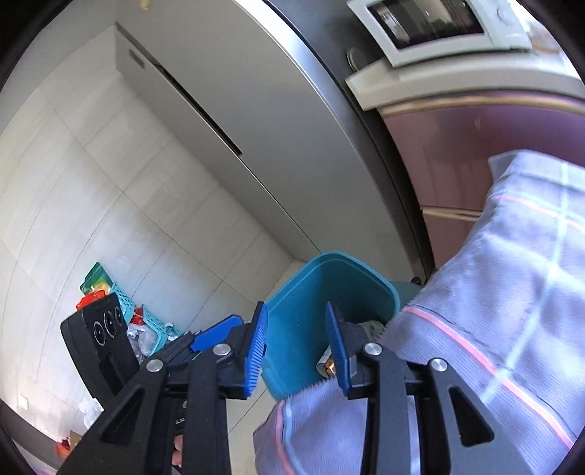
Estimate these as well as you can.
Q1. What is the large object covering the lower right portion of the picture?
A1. It is a blue cloth with light and pink stripes.

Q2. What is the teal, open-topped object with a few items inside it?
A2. A plastic bin

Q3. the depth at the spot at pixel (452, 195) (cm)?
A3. 47.7

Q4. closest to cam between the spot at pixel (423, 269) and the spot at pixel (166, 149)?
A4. spot at pixel (423, 269)

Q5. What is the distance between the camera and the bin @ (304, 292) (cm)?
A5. 38.4

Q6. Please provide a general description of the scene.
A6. The tilted view shows an indoor space with pale floor tiles, a tall grey appliance resembling a refrigerator, and a blue striped cloth. Black gripper parts extend into the view near a round container, while a basket of colourful items rests on the floor farther away.

